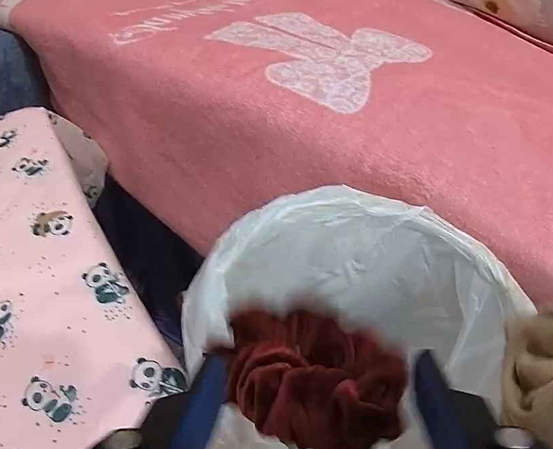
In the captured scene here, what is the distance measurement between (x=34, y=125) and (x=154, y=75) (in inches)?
5.70

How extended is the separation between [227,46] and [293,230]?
24.7 centimetres

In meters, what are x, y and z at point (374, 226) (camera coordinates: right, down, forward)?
(0.081, 0.001, 0.338)

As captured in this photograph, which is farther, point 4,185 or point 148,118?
point 148,118

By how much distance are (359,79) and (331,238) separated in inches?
7.74

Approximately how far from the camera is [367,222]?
0.336 metres

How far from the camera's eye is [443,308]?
0.350 m

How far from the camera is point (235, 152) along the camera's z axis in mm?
414

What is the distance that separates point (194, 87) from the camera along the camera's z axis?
40.5 centimetres

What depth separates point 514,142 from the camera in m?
0.397

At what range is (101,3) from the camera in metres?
0.537

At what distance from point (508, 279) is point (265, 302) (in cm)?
20.5

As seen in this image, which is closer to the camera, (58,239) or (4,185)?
(58,239)

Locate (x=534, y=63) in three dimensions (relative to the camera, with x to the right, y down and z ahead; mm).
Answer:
(450, -299, 597)

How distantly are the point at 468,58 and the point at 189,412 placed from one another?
2.041 ft

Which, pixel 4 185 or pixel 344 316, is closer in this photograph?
pixel 4 185

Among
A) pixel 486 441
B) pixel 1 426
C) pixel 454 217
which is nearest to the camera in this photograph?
pixel 486 441

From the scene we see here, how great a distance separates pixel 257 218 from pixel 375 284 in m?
0.153

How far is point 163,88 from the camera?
42.4 cm

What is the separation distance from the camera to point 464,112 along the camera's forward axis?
42.2 centimetres

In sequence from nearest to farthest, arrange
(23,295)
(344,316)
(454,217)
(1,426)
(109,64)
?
(1,426)
(23,295)
(454,217)
(344,316)
(109,64)

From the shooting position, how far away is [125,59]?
0.440m

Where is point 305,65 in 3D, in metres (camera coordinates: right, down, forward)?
(0.029, -0.172, 0.426)
